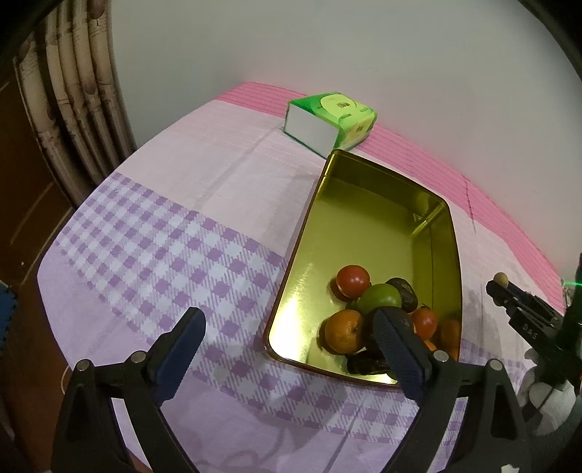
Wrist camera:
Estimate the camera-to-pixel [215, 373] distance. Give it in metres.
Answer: 0.158 m
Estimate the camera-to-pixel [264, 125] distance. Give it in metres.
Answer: 0.335 m
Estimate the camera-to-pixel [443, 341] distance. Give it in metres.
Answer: 0.173 m
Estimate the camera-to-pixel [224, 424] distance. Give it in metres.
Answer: 0.137 m
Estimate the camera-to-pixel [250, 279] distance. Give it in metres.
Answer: 0.202 m
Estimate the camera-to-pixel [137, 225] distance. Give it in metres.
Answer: 0.210 m
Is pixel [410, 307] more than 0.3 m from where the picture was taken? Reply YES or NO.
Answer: NO
